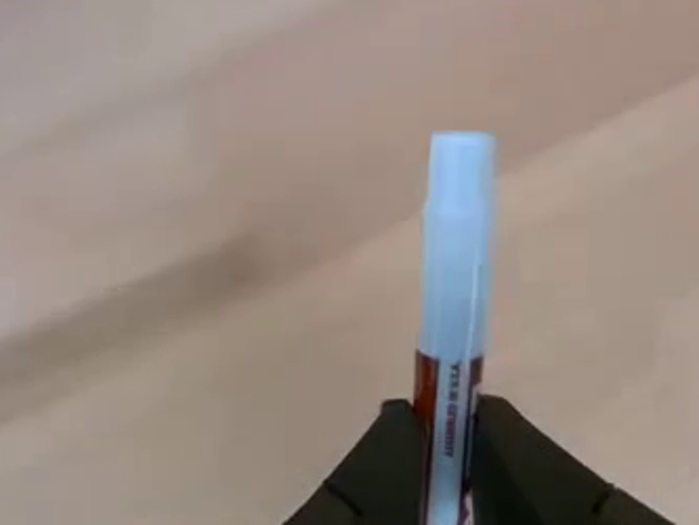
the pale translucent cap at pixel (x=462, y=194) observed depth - 93 mm
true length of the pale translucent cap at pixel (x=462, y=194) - 31 mm
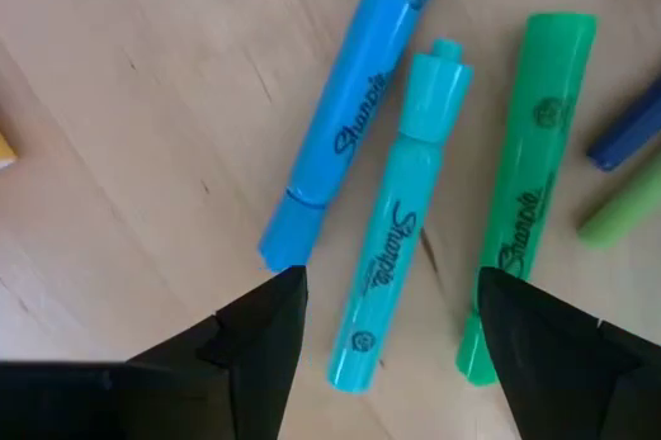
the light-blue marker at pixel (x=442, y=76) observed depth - 113 mm
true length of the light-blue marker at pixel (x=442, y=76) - 121 mm
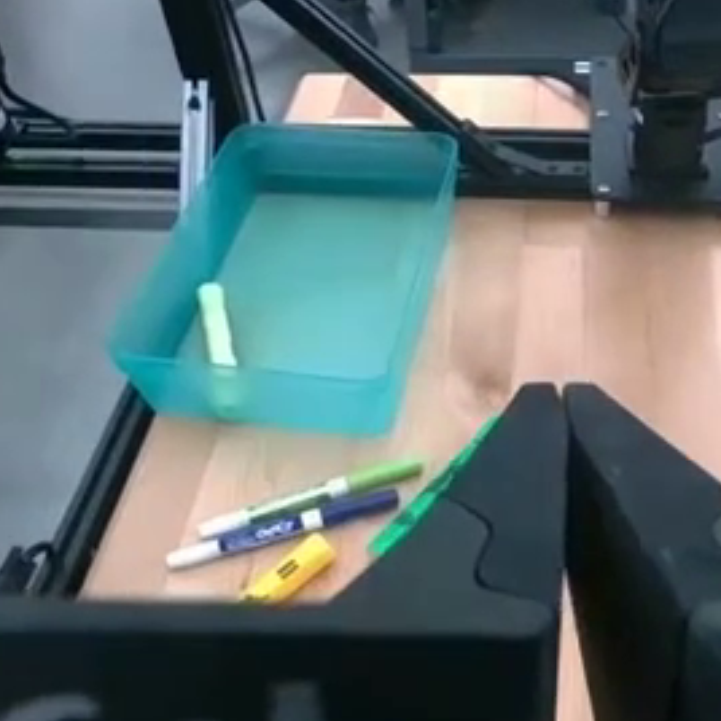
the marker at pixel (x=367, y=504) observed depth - 518 mm
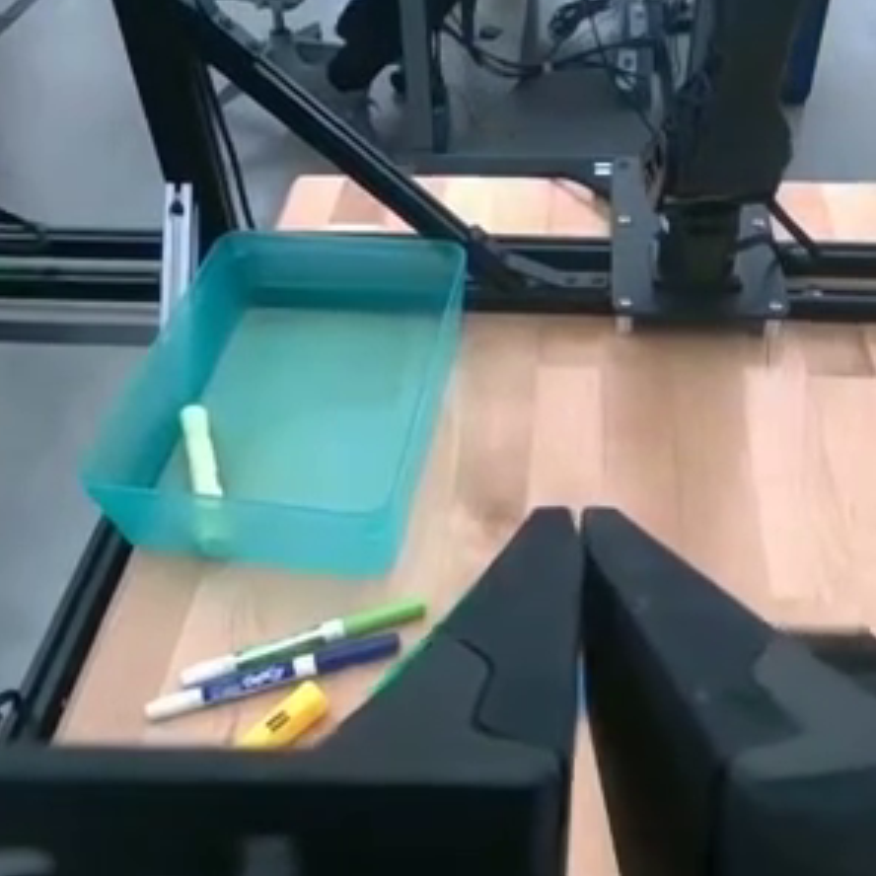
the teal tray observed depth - 728 mm
